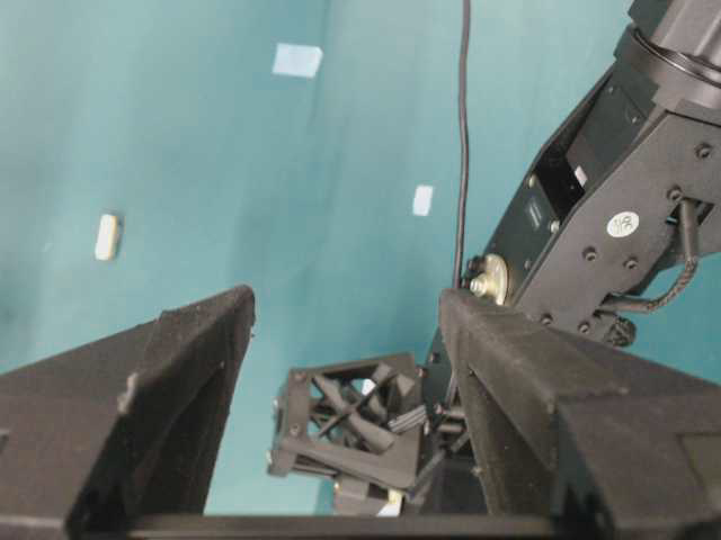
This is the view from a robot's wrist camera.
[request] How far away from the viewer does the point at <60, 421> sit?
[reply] 84mm
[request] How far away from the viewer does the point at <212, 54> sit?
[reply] 429mm
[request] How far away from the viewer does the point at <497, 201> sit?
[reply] 471mm
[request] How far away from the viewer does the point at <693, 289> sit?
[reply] 502mm
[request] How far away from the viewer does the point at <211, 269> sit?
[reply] 436mm
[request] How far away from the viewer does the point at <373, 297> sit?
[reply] 457mm
